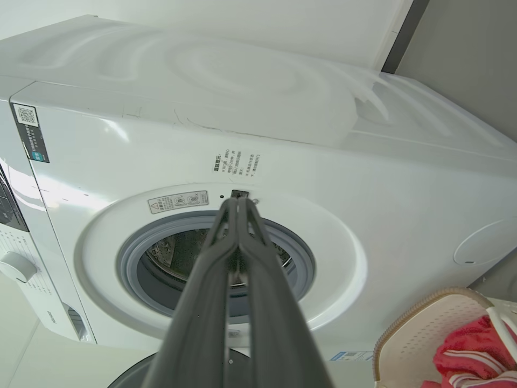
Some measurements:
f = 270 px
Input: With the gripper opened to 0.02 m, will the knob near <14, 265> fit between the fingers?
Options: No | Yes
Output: No
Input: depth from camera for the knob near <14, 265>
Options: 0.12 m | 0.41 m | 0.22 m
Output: 0.41 m
